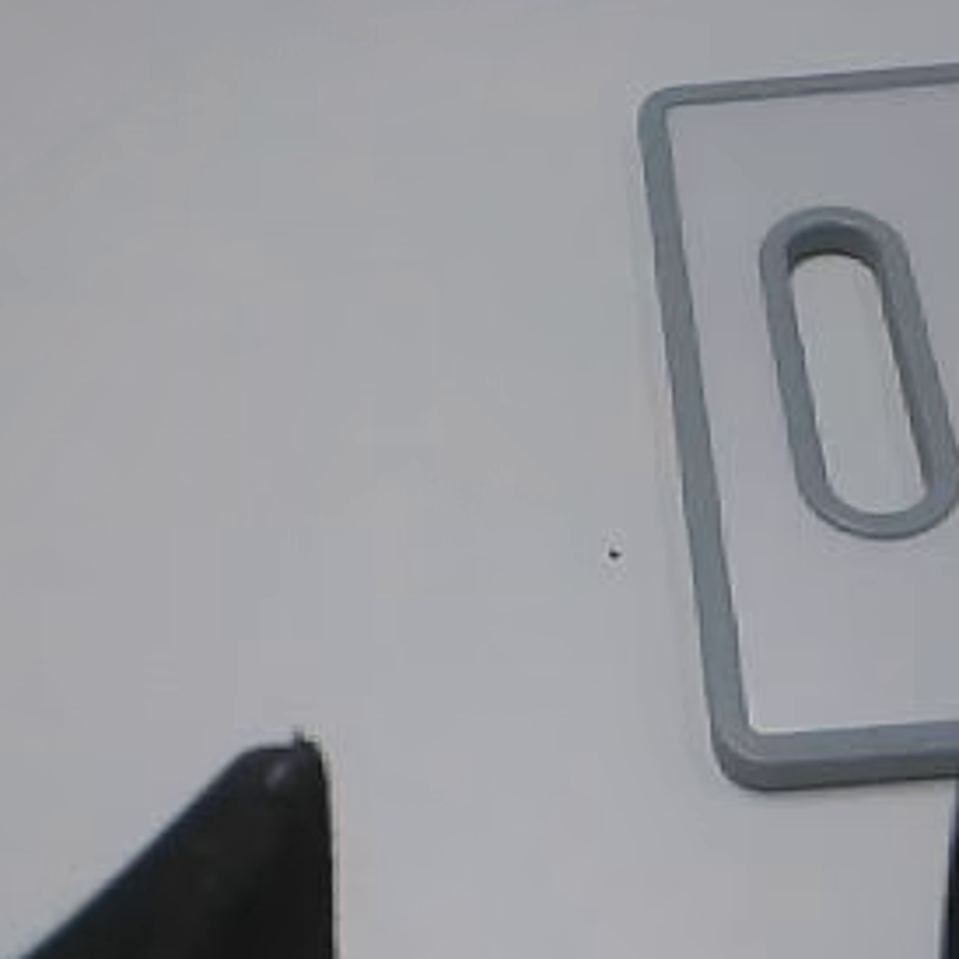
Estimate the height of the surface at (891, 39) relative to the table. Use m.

0.00 m.

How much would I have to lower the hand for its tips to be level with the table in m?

0.23 m.

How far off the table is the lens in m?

0.34 m.

